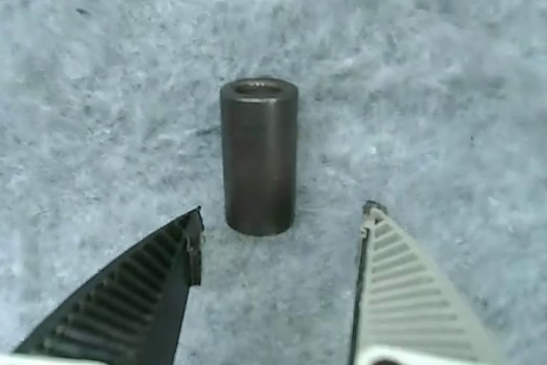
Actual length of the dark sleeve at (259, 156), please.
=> About 0.038 m, I think.
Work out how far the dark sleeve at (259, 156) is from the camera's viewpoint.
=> 0.107 m from the camera.
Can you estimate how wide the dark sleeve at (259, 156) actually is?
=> Something like 0.017 m.
